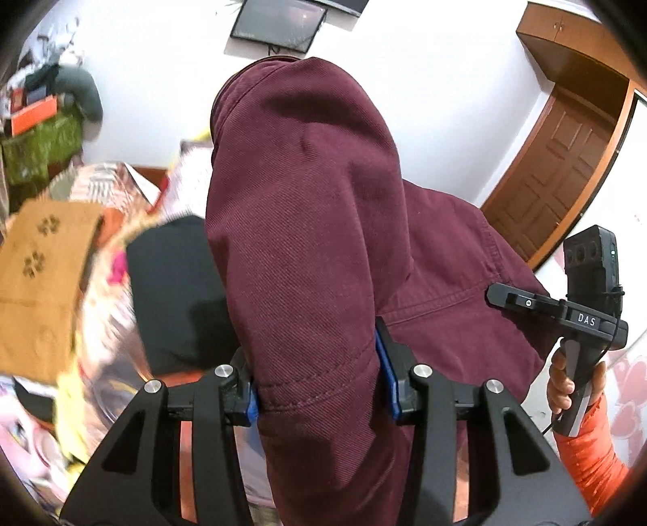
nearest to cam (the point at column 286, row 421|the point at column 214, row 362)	the point at column 286, row 421
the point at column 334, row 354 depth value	8.1cm
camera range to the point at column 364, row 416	8.2cm
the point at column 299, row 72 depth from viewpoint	9.0cm
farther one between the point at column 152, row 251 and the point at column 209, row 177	the point at column 209, row 177
